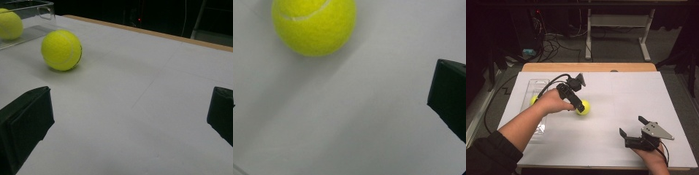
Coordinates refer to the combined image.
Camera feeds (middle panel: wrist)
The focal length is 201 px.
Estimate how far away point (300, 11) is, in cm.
13.3
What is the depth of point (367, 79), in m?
0.207
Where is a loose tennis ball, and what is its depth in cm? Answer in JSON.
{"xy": [313, 10], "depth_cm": 13.2}
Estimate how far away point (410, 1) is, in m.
0.200
